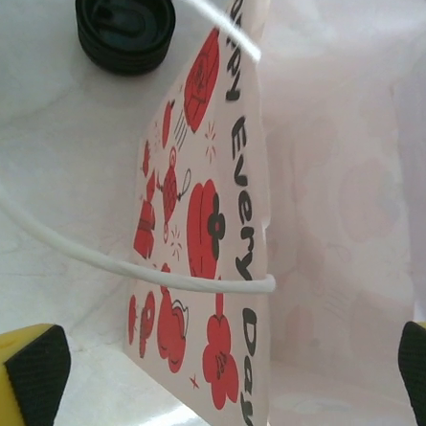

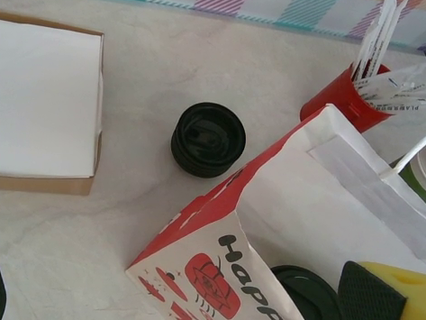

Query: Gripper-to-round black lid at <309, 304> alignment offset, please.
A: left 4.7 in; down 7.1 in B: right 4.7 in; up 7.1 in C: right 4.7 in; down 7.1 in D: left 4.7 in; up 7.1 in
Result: C: right 4.7 in; down 7.1 in
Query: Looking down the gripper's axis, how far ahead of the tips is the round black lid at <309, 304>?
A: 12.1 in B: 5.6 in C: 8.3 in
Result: B: 5.6 in
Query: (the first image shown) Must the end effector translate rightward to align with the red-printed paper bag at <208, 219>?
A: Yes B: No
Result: B: No
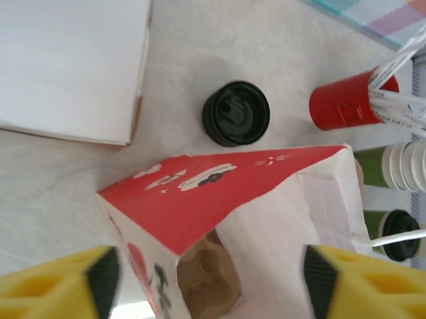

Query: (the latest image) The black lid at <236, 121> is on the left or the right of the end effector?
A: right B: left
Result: A: right
